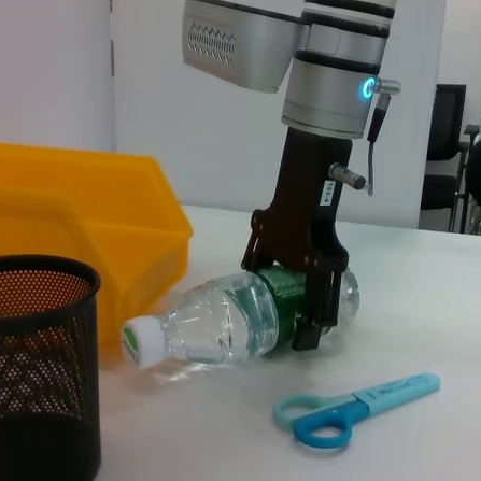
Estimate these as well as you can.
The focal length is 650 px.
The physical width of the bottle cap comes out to 2.7cm.
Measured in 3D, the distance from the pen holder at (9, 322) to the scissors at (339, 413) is 20.3cm.
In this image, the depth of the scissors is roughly 39.2cm.
